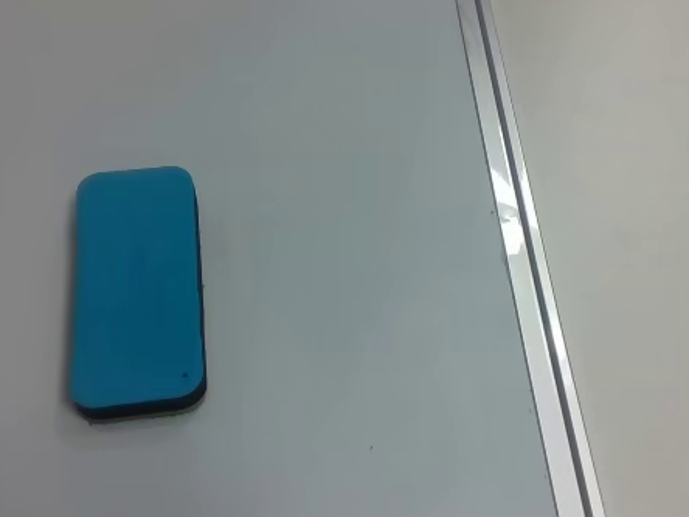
From where the picture was taken, point <592, 343> is about 0.412 m away.
From the teal eraser at <135, 292> to point <149, 218> it is 0.037 m.
Taking depth into account, point <230, 168> and point <230, 371> are 0.099 m apart.
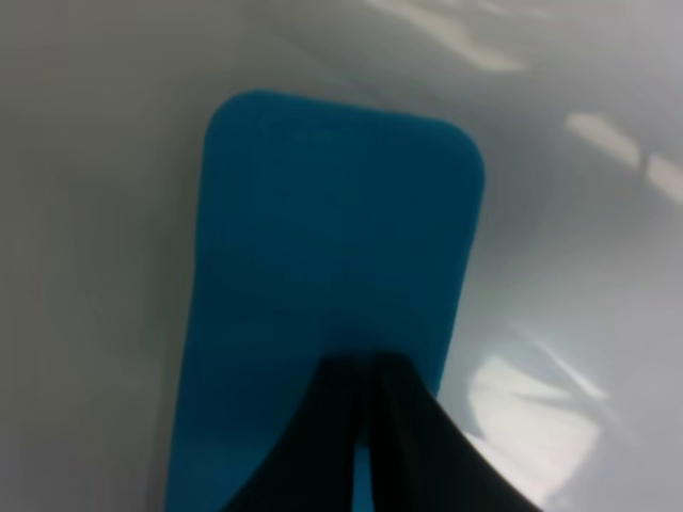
From where the picture was taken, point <515, 434> is about 0.160 m away.
From point <84, 248> to point <522, 283> it is 0.102 m.
Taking depth into account, point <189, 96> and point <576, 338> are 0.106 m apart.
